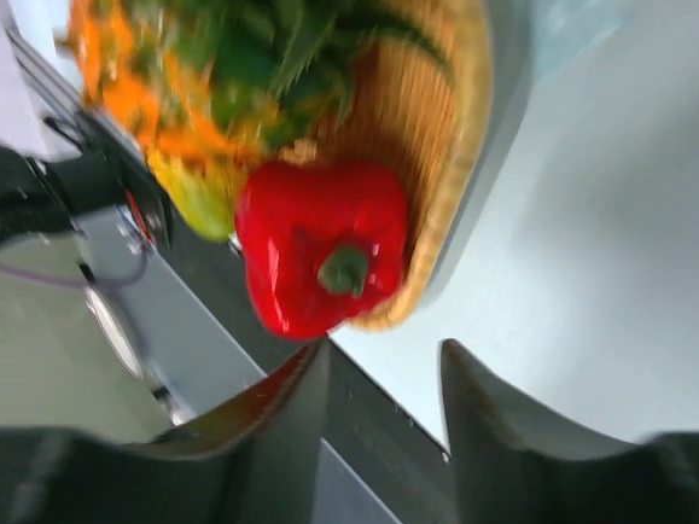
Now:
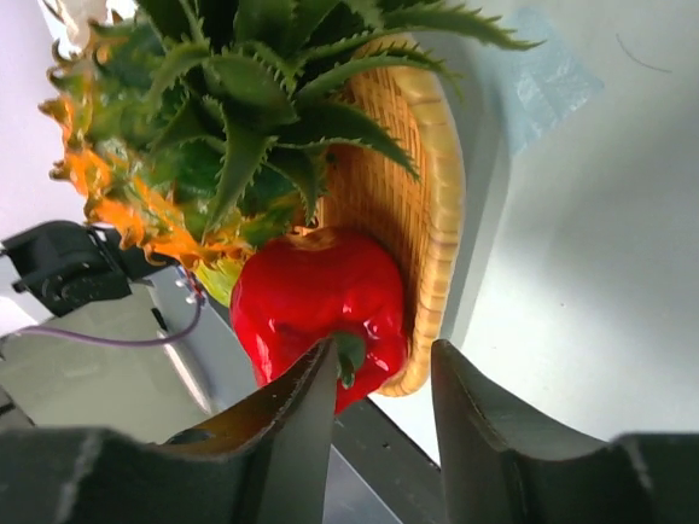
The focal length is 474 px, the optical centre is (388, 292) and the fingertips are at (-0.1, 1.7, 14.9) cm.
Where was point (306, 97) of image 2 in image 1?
out of view
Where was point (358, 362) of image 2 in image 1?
[361, 278]
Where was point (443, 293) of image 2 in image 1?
[449, 216]
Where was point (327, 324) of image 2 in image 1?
[337, 236]
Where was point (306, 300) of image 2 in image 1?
[321, 209]
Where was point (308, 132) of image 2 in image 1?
[357, 23]
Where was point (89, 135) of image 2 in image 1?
out of view
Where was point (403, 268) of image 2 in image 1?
[408, 195]
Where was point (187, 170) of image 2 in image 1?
[223, 53]
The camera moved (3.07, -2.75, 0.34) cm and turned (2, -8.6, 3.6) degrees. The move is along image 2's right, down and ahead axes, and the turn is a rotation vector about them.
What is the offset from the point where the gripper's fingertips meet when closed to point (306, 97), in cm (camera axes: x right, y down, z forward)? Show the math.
Match in image 1: out of view, so can't triangulate
Depth by eye: about 13.3 cm
Right of the camera = (x - centre x) * depth / focal length = (306 - 388) * 13.3 / 474 = -2.3 cm
Down from the camera = (y - centre y) * depth / focal length = (97 - 292) * 13.3 / 474 = -5.5 cm
From the fingertips = (right, down, depth) - fingertips = (-2.3, -5.5, 13.3) - (-0.1, 1.7, 14.9) = (-2.2, -7.2, -1.6) cm
Would closing now pinch that exact spot? no
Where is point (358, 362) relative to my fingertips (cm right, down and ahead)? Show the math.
Match in image 1: (361, 278)
Lens distortion: small
Without the rotation = (361, 278) rotated by (-2, 8.6, -3.6) degrees = (432, 294)
Shift in x = 432 - 358 = 74 px
Pixels from centre = 432 - 388 = 44 px
Depth = (focal length * move right - pixels from centre * move ahead) / shift = (474 * 3.07 - 44 * 0.34) / 74 = (1455.18 - 14.96) / 74 = 1440.22 / 74 = 19.5 cm
Right of the camera = (x - centre x) * depth / focal length = (358 - 388) * 19.5 / 474 = -1.2 cm
Down from the camera = (y - centre y) * depth / focal length = (362 - 292) * 19.5 / 474 = 2.9 cm
From the fingertips = (right, down, depth) - fingertips = (-1.2, 2.9, 19.5) - (-0.1, 1.7, 14.9) = (-1.1, 1.2, 4.6) cm
Would closing now pinch that exact spot? no
